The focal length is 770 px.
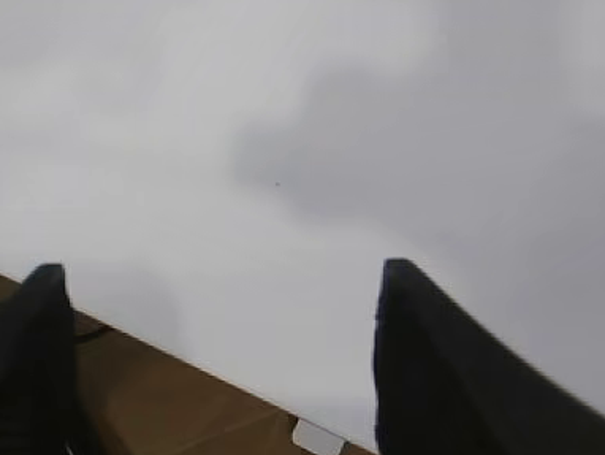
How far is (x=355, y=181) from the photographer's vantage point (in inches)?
13.51

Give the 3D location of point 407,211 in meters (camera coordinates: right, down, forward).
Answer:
(0.045, -0.007, 0.344)

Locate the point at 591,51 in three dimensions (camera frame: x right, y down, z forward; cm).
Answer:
(13.3, -8.2, 37.1)

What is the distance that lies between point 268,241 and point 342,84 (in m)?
0.080

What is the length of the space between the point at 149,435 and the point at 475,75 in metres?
0.756

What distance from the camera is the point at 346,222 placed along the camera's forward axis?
0.339m

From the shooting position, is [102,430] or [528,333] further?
[102,430]

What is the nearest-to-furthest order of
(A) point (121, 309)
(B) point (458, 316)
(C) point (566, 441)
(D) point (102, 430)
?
1. (C) point (566, 441)
2. (B) point (458, 316)
3. (A) point (121, 309)
4. (D) point (102, 430)

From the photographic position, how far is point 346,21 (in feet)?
1.168

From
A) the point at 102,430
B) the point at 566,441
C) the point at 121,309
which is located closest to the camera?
the point at 566,441

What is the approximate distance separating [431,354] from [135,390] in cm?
94.5

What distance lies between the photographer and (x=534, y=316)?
1.130 ft

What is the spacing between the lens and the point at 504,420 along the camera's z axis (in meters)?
0.081

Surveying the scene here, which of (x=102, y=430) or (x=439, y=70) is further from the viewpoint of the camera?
(x=102, y=430)

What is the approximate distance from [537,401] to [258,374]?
24.6 centimetres

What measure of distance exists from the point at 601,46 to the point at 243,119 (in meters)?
0.171

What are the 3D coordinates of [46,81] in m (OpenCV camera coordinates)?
(-0.113, -0.064, 0.331)

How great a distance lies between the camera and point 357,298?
335 millimetres

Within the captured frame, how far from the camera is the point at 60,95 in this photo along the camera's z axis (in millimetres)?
331

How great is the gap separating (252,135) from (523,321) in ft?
0.454

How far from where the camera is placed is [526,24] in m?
0.369

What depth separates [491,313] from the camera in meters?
0.342
